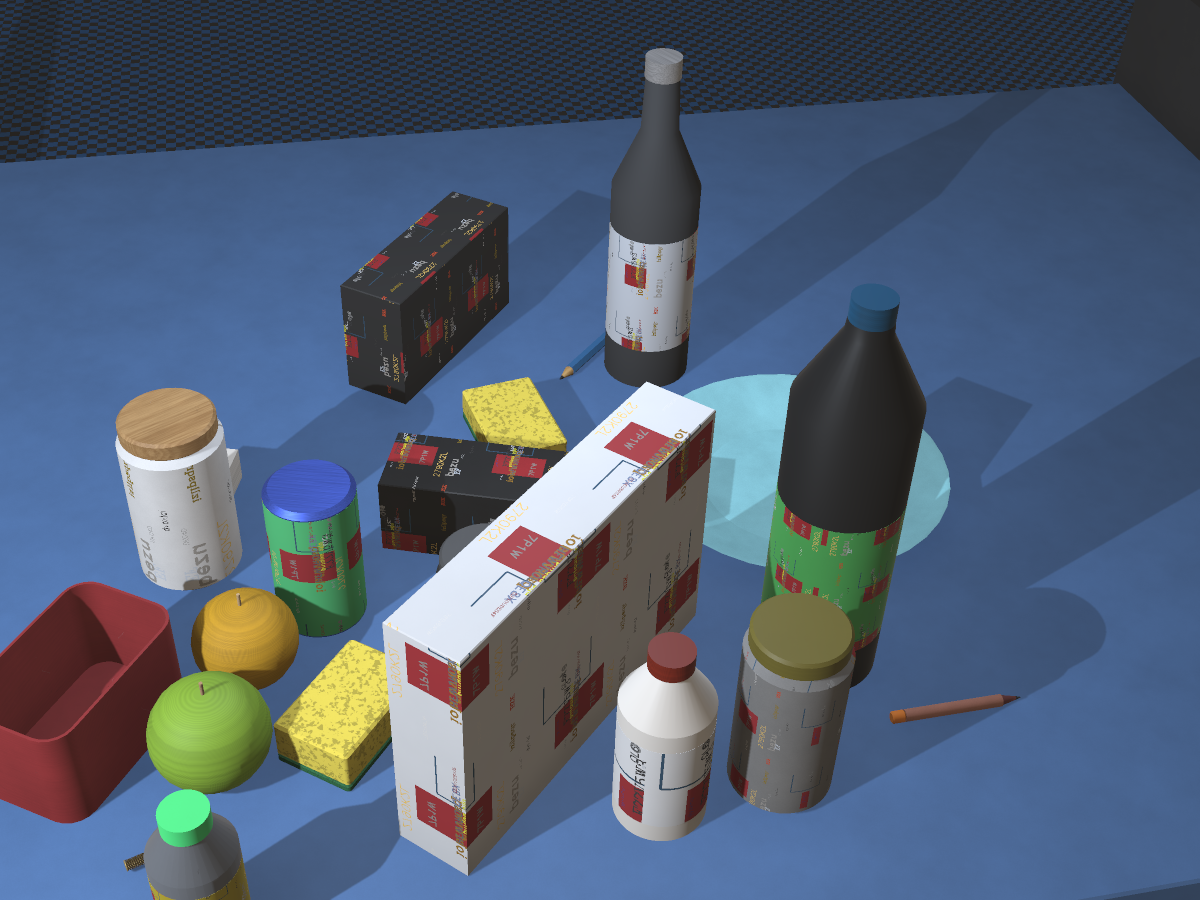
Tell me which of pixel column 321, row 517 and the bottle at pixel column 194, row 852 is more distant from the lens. pixel column 321, row 517
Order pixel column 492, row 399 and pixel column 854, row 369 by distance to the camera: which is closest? pixel column 854, row 369
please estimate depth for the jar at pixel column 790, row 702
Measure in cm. about 94.3 centimeters
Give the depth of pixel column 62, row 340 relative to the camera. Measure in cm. about 140.7 centimeters
